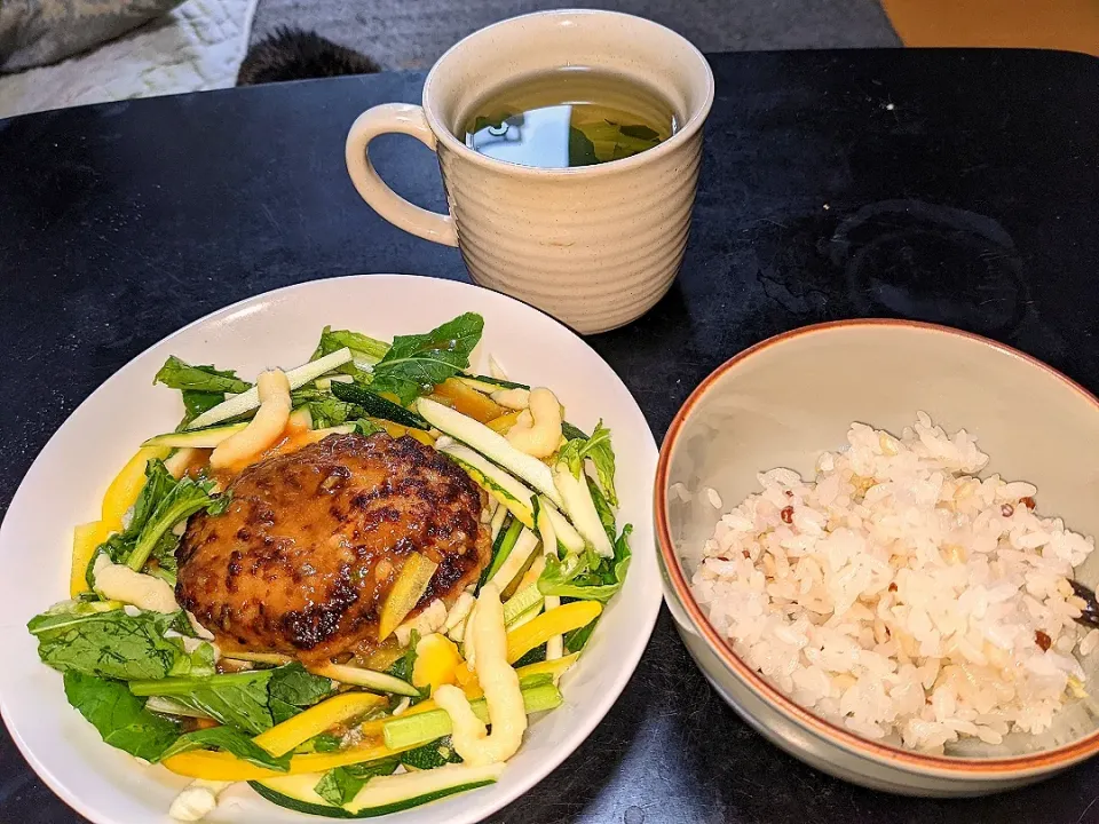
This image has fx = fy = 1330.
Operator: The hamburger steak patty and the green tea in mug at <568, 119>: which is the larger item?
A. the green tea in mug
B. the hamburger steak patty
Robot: B. the hamburger steak patty
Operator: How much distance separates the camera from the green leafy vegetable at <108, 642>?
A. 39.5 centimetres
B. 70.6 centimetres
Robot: A. 39.5 centimetres
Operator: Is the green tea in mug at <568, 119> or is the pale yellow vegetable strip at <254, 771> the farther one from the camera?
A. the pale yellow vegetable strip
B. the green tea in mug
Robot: B. the green tea in mug
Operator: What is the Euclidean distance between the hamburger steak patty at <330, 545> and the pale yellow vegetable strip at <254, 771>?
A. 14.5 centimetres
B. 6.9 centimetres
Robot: B. 6.9 centimetres
